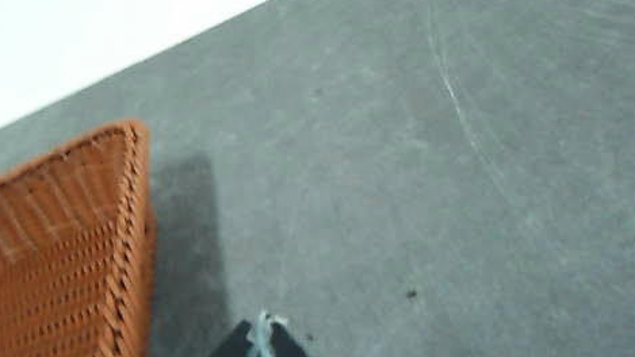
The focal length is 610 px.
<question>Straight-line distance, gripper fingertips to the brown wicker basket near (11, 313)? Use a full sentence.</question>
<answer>The gap between the jaw tips and the brown wicker basket near (11, 313) is about 30.9 cm.</answer>
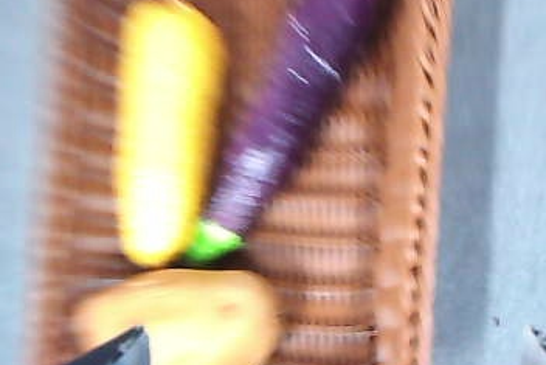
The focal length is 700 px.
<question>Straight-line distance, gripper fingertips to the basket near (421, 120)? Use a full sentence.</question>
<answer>The gap between the jaw tips and the basket near (421, 120) is about 18.5 cm.</answer>
